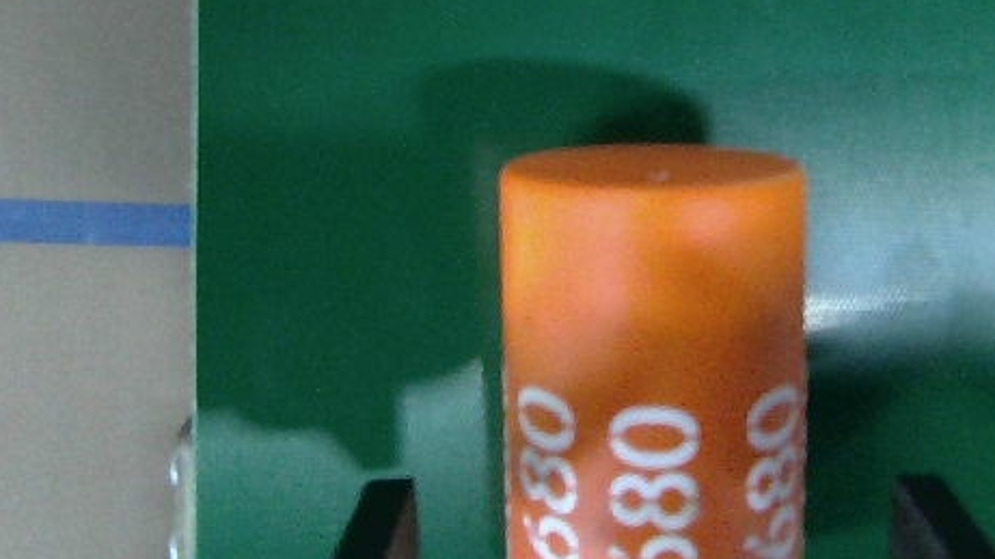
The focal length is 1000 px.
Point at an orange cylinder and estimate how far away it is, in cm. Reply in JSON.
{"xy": [652, 260], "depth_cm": 13.2}
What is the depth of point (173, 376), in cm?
23.8
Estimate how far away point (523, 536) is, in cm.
14.7
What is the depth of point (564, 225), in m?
0.136
